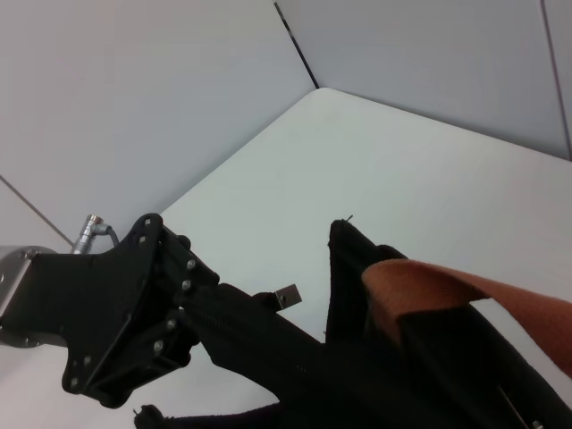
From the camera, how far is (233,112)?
2.549ft

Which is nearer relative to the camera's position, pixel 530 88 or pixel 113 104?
pixel 530 88

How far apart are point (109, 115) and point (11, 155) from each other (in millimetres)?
123

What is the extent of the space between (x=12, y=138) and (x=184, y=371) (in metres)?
0.357

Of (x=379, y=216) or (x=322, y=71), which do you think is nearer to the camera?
(x=379, y=216)

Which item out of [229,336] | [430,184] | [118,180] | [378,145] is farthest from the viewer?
[118,180]

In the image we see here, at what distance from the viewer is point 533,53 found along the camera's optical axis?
42.2cm

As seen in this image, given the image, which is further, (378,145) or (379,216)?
(378,145)

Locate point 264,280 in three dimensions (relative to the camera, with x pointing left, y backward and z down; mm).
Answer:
(28, -537, 65)

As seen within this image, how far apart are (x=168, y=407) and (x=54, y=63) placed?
0.416 meters

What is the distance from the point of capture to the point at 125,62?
0.677 m

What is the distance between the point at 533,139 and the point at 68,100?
52.0cm

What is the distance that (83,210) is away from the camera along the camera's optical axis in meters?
0.715

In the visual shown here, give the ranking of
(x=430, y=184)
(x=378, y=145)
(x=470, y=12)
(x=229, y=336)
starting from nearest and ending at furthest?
1. (x=229, y=336)
2. (x=470, y=12)
3. (x=430, y=184)
4. (x=378, y=145)

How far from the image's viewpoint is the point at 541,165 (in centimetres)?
47.7

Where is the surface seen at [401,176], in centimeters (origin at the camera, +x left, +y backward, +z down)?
(-11.2, -55.4, -4.0)

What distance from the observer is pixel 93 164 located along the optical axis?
2.300ft

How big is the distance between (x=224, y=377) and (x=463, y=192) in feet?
0.888

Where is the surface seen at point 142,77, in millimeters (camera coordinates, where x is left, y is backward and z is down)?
(191, -694, -176)

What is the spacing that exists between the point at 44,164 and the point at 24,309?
1.444 feet

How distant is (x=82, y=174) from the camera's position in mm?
699

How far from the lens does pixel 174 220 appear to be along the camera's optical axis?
2.289 ft

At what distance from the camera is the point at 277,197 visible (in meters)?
0.627
